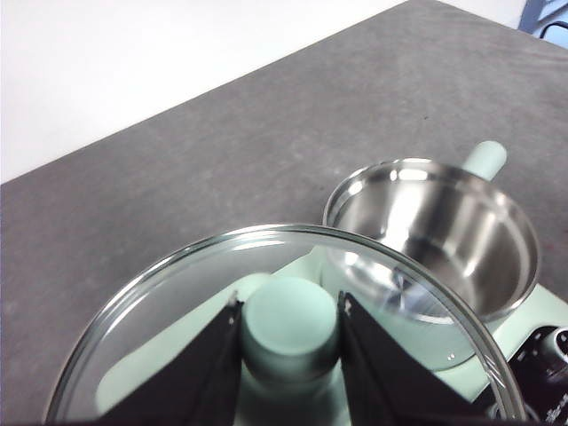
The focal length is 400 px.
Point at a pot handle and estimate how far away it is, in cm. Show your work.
Position in the image: (485, 160)
Endpoints: (473, 150), (500, 168)
Apparent size = sqrt((500 - 473)^2 + (168 - 150)^2) = 32 px
Real size ≈ 3.1 cm
Distance from the camera = focal length * real size / apparent size = 400 * 3.1 / 32 = 38.8 cm
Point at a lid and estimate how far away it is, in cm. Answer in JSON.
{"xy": [162, 310], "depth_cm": 15.9}
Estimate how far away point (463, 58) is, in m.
0.727
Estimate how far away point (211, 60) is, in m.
0.647
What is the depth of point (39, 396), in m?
0.366
